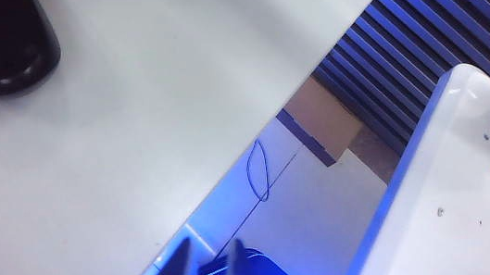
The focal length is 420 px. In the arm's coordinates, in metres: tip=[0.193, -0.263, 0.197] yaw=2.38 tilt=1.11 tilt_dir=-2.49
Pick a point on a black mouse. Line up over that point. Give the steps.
Black mouse: at (3, 43)
Where the gripper would land: below the picture
Gap right in the picture ~ -0.098 m
Gap up in the picture ~ 0.120 m
Picture right, in the arm's axes = (cos(yaw), sin(yaw)) = (cos(2.38), sin(2.38)) = (-0.724, 0.690)
Picture up, in the arm's axes = (-sin(yaw), cos(yaw)) = (-0.690, -0.724)
Move = gap right * picture right + gap up * picture up = -0.098 * (-0.724, 0.690) + 0.120 * (-0.690, -0.724) = (-0.012, -0.154) m
Target = tip + move = (0.193, -0.263) + (-0.012, -0.154) = (0.181, -0.417) m
Length of the move = sqrt((-0.012)**2 + (-0.154)**2) = 0.154 m
Already lined up (within 0.02 m)? 0.154 >= 0.02, so no
